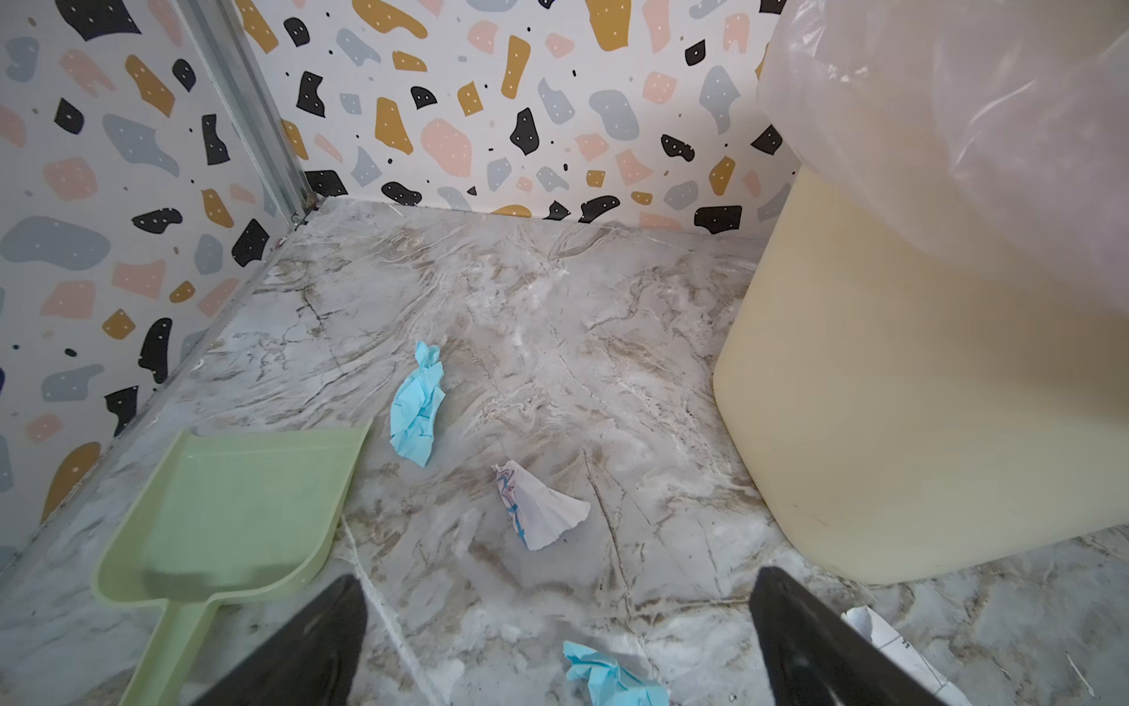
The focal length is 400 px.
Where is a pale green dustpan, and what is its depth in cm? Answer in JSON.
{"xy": [225, 533], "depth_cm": 25.2}
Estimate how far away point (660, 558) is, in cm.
25.5
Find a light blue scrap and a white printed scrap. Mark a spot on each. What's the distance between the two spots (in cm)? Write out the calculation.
Light blue scrap: at (417, 398), depth ~ 30.0 cm
White printed scrap: at (547, 513), depth ~ 25.7 cm
Difference across the image ~ 11.9 cm
Depth difference = 30.0 - 25.7 = 4.3 cm
Distance = sqrt(difference across the image**2 + depth difference**2) = sqrt(11.9**2 + 4.3**2) = 12.7 cm
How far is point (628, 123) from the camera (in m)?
0.425
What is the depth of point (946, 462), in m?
0.160
